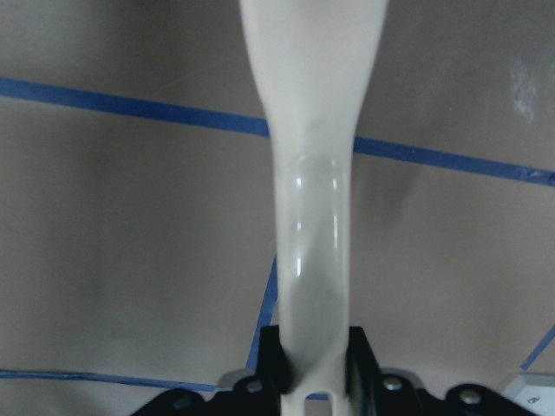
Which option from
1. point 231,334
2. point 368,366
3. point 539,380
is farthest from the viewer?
point 539,380

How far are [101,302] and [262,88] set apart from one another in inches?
9.31

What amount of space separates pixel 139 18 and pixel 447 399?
0.198 m

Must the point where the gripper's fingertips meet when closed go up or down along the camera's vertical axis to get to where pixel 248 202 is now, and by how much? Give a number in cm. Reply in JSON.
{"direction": "up", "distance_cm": 6.2}

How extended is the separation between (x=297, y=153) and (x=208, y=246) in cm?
16.7

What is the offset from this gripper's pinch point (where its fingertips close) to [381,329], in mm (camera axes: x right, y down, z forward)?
(68, 38, 158)

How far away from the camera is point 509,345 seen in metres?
0.338

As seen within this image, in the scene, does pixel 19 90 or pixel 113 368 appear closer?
pixel 19 90

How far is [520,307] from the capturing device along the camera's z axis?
1.027 feet

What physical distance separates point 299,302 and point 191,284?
17.0cm

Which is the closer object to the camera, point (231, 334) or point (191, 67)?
point (191, 67)

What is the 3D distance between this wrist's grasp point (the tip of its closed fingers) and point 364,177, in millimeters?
119

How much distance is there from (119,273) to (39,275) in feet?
0.173

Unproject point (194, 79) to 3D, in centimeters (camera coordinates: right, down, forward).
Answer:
(-4.4, -6.7, 20.6)

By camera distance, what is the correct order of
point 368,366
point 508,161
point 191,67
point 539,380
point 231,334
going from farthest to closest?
1. point 539,380
2. point 231,334
3. point 508,161
4. point 191,67
5. point 368,366

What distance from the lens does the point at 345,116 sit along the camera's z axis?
108 millimetres

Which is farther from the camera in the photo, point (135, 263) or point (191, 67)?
point (135, 263)

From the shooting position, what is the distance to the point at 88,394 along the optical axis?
0.342m

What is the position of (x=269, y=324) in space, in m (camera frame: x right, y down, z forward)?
(-0.008, 0.087, 0.306)

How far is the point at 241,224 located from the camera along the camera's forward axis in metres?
0.256

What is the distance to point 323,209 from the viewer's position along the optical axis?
0.386 feet

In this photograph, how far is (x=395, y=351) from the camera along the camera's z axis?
1.093ft

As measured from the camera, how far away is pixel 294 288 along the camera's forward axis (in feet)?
0.412

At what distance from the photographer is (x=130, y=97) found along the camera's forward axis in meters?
0.209

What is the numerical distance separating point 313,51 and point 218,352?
0.277 meters

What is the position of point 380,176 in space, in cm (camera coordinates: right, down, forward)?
(6.0, -2.0, 24.2)

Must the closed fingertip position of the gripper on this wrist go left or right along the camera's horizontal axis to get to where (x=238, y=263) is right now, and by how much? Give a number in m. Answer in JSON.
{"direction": "left", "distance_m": 0.040}
